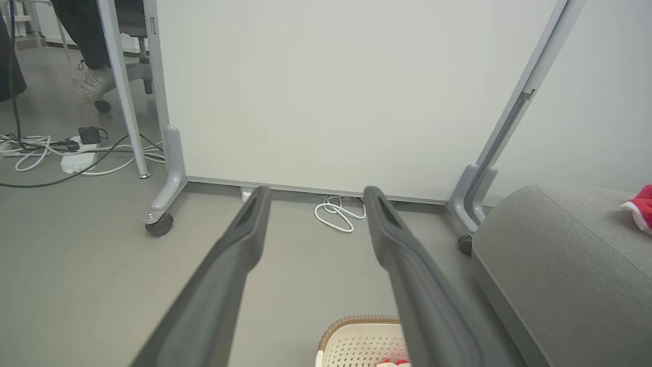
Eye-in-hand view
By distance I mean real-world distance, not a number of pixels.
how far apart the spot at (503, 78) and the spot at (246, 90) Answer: 0.702 metres
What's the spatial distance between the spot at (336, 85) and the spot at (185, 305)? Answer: 0.663 metres
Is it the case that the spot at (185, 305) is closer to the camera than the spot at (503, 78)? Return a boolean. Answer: True
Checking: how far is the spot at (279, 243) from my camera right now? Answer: 0.712 metres
